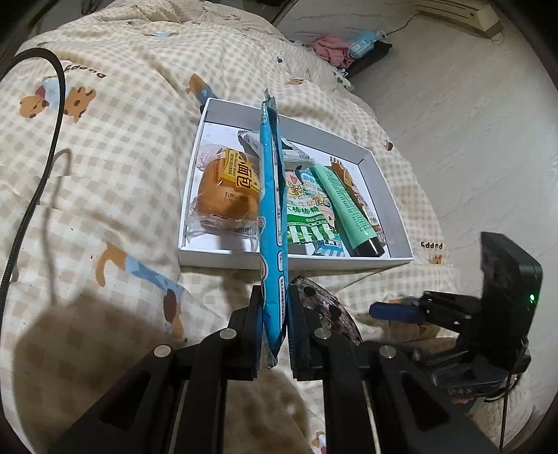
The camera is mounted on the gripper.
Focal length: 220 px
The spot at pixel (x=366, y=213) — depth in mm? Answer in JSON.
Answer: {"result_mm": 261}
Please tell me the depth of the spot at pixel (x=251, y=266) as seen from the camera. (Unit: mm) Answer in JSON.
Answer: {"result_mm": 175}
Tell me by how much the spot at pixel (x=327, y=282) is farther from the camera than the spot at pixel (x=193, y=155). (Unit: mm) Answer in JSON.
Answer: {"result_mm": 41}
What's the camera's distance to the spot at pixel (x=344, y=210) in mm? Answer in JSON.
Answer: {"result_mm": 232}
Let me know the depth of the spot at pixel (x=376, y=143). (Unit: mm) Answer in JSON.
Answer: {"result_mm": 349}
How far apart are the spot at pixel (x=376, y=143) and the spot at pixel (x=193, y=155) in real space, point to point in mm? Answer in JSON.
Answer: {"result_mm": 343}
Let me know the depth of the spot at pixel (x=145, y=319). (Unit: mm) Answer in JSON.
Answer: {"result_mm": 87}
